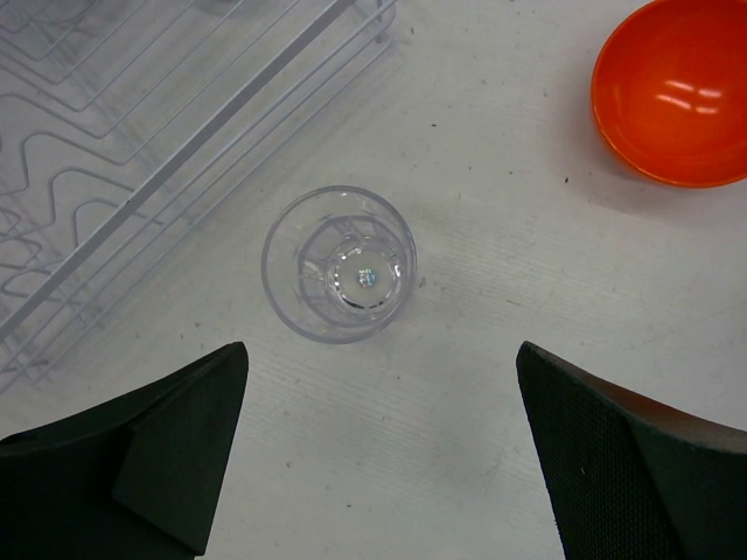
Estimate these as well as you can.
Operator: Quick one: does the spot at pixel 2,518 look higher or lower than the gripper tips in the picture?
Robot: Lower.
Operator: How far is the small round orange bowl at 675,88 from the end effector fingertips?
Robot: 0.261 m.
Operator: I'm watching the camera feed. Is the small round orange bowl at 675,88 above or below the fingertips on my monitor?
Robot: Above.
